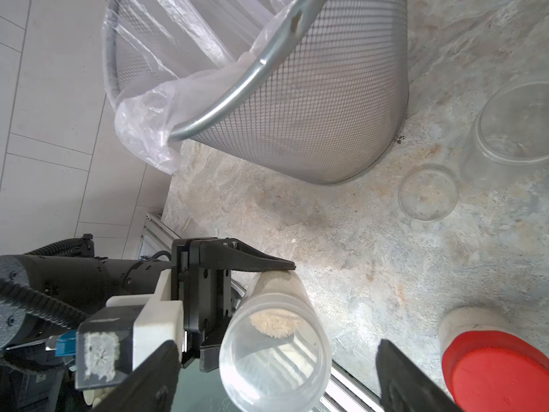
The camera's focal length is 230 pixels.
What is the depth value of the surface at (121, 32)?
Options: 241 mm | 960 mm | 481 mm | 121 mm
241 mm
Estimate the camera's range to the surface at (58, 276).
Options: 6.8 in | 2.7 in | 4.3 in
6.8 in
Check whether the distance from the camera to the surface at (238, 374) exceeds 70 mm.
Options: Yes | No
Yes
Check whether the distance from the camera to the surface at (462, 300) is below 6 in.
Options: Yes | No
No
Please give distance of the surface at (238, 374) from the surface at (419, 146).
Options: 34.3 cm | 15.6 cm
34.3 cm
